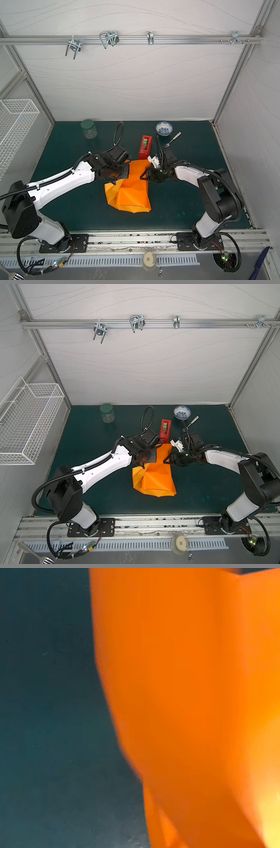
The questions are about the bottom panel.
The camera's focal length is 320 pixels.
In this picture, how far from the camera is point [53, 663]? 23.4 centimeters
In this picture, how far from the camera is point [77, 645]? 23.2 centimeters
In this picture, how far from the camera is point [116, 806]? 22.6 centimeters
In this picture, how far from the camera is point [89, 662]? 23.0 centimeters
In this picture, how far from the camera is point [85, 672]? 23.1 centimeters
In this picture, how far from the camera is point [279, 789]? 13.7 centimeters
